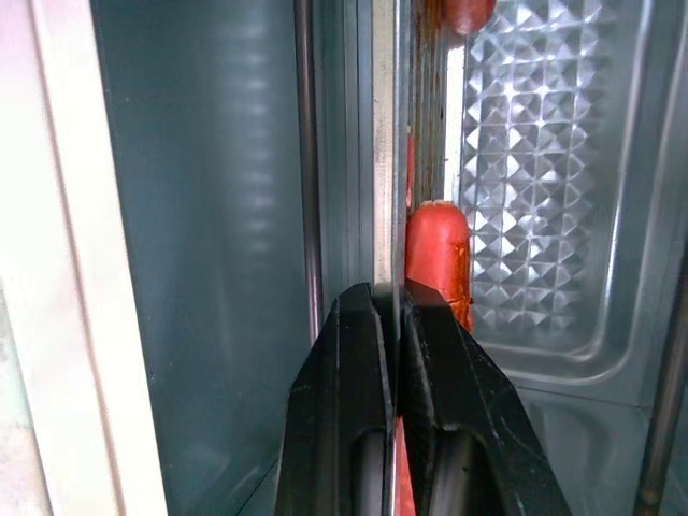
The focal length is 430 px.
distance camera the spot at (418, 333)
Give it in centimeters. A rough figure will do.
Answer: 7 centimeters
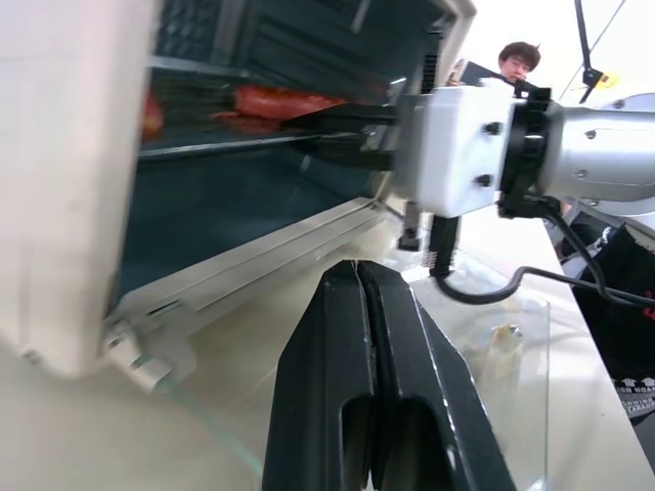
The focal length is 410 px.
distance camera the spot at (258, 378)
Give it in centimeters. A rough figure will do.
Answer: 20 centimeters
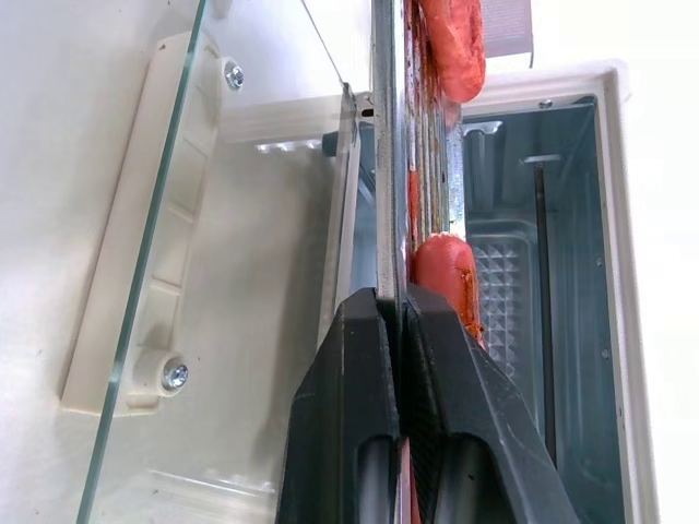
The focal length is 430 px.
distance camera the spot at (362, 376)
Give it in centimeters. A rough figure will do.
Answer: 6 centimeters
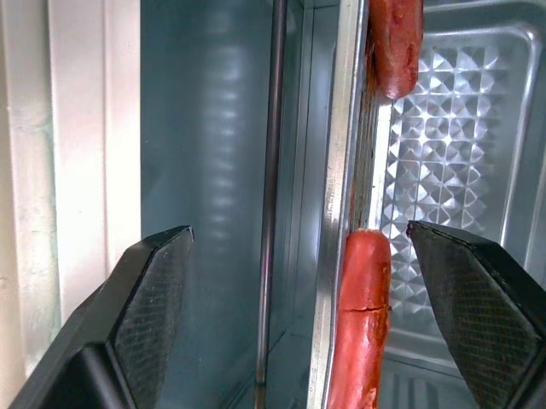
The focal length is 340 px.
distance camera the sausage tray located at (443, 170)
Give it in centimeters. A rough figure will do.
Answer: 24 centimeters
